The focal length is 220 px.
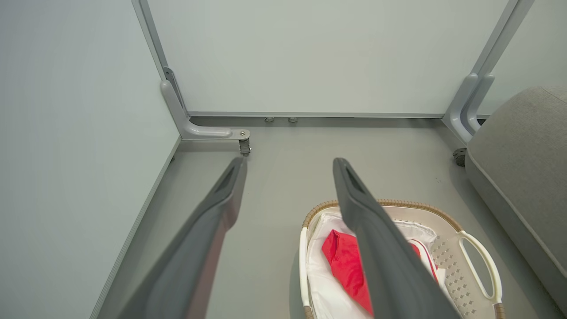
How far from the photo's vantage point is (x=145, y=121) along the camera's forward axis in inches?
18.77

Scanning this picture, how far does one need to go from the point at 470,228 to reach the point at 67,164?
83.2 cm

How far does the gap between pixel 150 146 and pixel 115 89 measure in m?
0.152

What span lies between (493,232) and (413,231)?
28.4 cm

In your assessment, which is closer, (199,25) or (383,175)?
(199,25)

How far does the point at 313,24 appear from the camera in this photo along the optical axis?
1.851ft

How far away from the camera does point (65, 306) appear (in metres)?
0.280

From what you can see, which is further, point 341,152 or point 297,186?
point 341,152

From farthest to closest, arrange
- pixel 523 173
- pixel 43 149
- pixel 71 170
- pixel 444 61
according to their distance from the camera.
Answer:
pixel 444 61, pixel 523 173, pixel 71 170, pixel 43 149

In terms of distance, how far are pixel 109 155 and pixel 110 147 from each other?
0.014m

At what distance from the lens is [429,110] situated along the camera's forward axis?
2.479 ft

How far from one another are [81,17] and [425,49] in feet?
2.563

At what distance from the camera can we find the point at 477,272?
0.454m

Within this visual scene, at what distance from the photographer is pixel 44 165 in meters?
0.261

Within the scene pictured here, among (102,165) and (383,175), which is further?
(383,175)

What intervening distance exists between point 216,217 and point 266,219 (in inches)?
19.60

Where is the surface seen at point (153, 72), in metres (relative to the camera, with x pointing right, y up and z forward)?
(-0.306, 0.186, 0.502)

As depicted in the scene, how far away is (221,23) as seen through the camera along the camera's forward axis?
21.93 inches

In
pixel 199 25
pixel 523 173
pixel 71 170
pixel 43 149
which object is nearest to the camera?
pixel 43 149

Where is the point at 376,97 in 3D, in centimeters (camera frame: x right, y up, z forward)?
(30.8, 18.3, 71.8)

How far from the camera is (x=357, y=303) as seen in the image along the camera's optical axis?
361mm

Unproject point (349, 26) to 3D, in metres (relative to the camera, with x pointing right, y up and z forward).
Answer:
(0.176, 0.334, 0.569)

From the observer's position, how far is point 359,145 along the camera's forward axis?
29.58 inches
